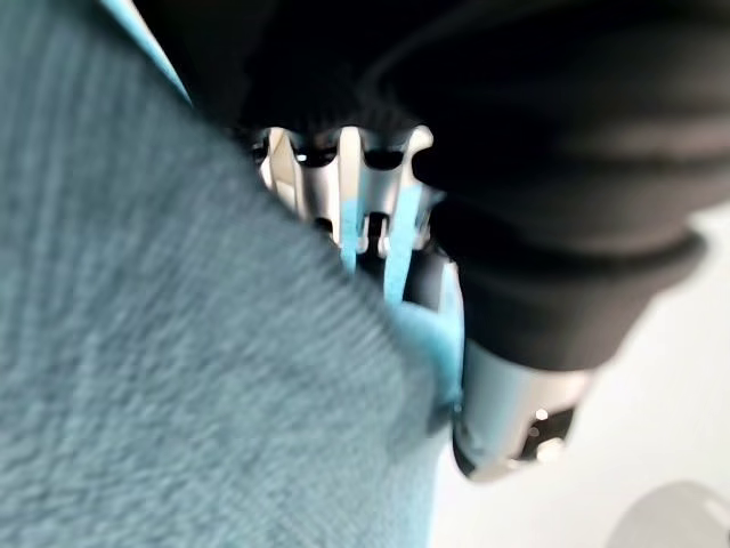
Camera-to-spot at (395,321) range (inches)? 3.8 inches
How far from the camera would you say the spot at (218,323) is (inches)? 3.5 inches
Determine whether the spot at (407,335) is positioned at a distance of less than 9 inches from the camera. Yep
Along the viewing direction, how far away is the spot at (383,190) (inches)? 5.0 inches
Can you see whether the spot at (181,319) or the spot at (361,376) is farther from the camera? The spot at (361,376)
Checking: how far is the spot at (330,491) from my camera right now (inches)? 4.0 inches
